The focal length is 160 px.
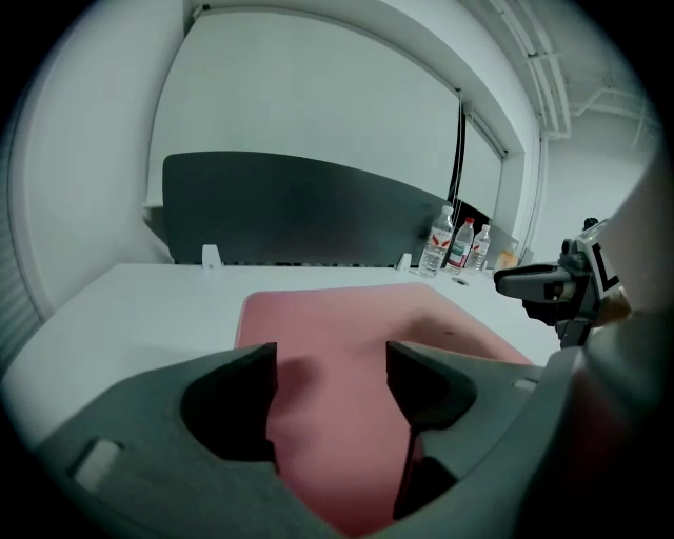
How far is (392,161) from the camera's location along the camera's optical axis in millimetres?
543

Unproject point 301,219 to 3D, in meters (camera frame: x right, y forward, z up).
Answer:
(-0.080, 0.346, 0.105)

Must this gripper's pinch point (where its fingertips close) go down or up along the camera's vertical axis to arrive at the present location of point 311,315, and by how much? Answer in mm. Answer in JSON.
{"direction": "down", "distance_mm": 26}

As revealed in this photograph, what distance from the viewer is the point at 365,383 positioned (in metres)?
0.154

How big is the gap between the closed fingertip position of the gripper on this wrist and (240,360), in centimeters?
7.4

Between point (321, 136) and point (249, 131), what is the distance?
0.230 meters

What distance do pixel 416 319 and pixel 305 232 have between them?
0.298 meters

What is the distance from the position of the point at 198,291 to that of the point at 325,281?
26.3 cm

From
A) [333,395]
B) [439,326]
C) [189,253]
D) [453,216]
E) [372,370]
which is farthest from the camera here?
[453,216]

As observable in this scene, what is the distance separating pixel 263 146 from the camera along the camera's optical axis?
0.396 metres

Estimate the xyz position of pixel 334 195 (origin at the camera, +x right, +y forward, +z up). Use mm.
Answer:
(-7, 342, 160)

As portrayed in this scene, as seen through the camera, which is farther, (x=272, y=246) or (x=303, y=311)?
(x=272, y=246)

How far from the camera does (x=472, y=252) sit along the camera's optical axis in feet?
1.868

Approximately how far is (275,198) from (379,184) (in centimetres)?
24.7

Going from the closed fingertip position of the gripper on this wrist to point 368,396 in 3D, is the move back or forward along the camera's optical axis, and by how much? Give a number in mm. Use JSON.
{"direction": "forward", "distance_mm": 30}

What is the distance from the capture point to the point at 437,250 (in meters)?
0.432

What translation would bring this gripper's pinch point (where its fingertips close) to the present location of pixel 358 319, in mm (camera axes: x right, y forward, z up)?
(27, 145, -36)

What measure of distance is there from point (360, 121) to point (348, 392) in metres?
0.718

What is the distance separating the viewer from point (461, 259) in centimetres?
51.2

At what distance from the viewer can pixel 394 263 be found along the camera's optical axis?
0.489 metres

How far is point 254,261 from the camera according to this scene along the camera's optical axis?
0.354 meters

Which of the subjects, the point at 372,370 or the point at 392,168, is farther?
the point at 392,168

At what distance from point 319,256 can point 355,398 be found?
31.7cm

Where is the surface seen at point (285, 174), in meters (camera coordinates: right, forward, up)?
(-0.106, 0.293, 0.190)

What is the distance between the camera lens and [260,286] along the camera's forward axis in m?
0.297

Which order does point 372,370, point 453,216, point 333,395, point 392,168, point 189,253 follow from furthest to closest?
point 453,216
point 392,168
point 189,253
point 372,370
point 333,395
